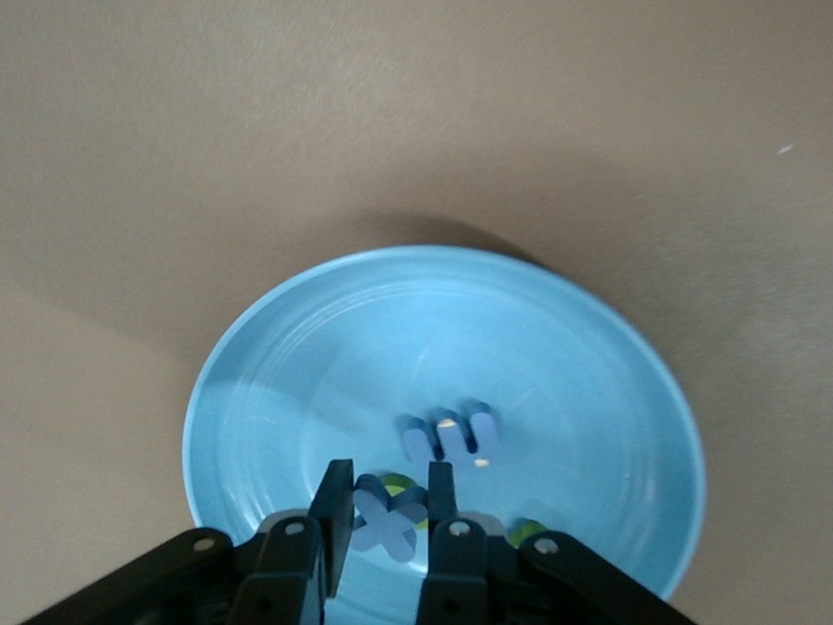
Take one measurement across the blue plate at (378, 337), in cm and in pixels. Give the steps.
Real size ~ 18.1 cm
Opposite edges: (199, 376), (697, 439)
Apparent size = sqrt((697 - 199)**2 + (439 - 376)**2) = 502 px
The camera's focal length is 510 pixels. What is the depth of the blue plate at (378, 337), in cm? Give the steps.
Depth = focal length * real size / apparent size = 510 * 18.1 / 502 = 18.4 cm
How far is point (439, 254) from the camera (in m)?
0.165
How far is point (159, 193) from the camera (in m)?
0.196
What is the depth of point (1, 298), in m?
0.218
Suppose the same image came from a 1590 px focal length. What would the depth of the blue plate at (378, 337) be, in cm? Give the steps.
Depth = focal length * real size / apparent size = 1590 * 18.1 / 502 = 57.3 cm
